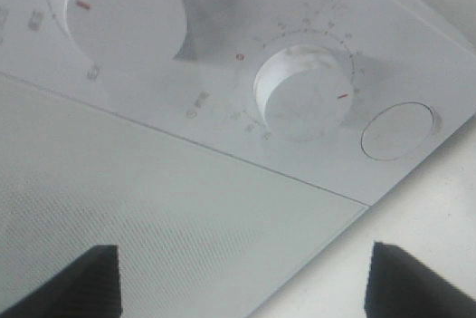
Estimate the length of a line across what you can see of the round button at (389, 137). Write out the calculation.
Physical size ~ 3.5 cm
Opposite edges: (367, 154), (428, 108)
Apparent size = sqrt((428 - 367)**2 + (154 - 108)**2) = 76 px
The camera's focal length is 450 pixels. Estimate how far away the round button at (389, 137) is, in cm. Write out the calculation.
Depth = focal length * physical size / apparent size = 450 * 3.5 / 76 = 20.7 cm
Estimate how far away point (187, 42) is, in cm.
16.5
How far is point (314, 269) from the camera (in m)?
0.300
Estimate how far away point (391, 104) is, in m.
0.203
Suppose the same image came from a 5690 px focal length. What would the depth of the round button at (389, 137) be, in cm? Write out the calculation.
Depth = focal length * physical size / apparent size = 5690 * 3.5 / 76 = 262.0 cm
